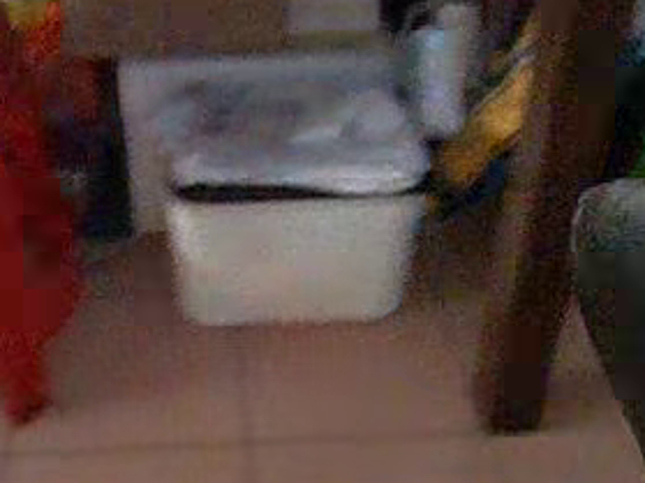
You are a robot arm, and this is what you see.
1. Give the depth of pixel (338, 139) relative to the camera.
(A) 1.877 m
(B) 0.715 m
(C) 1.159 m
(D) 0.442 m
(C)
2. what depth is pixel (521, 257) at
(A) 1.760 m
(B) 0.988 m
(B)
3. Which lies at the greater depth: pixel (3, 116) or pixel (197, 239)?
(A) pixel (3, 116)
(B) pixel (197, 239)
(B)
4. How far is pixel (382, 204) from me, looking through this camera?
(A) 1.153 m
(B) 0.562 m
(A)
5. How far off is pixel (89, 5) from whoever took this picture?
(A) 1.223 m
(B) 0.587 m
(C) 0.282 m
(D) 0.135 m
(A)
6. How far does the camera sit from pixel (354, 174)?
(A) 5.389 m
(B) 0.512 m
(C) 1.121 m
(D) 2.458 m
(C)
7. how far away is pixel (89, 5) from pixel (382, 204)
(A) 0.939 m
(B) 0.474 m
(B)
